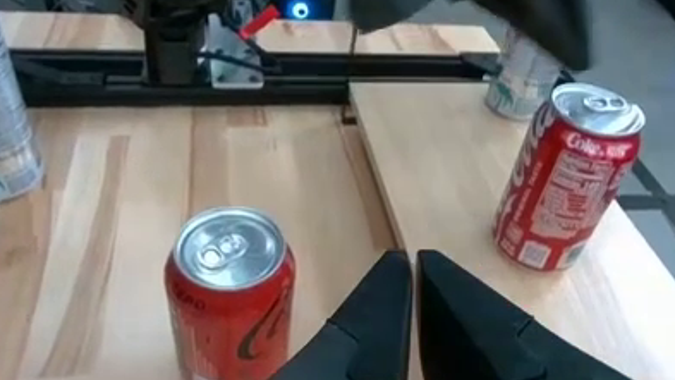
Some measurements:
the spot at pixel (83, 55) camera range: 57.6 centimetres
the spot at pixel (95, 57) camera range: 57.5 centimetres
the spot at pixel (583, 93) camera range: 33.4 centimetres
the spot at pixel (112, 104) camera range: 54.8 centimetres
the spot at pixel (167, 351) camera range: 37.0 centimetres
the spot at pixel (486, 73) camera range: 63.9 centimetres
